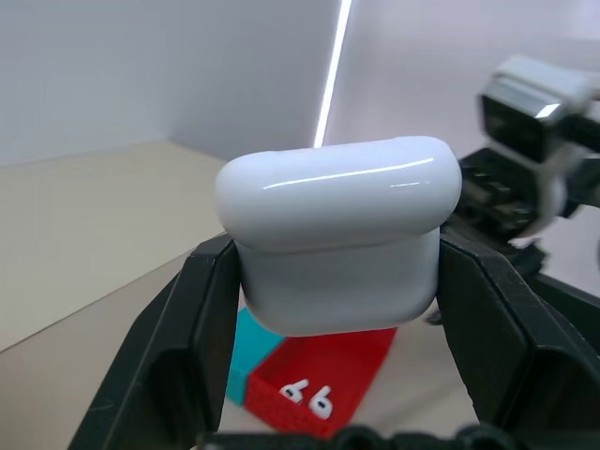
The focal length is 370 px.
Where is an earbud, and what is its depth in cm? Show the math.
Pixel: (320, 405)
Endpoints: (316, 394), (332, 411)
Size in the image = √((332 - 316)² + (411 - 394)²) = 23 px
Physical size ≈ 1.6 cm
Depth = focal length · physical size / size in the image = 370 · 1.6 / 23 = 25.7 cm
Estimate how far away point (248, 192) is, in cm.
7.6
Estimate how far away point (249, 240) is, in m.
0.079
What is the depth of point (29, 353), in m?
0.281
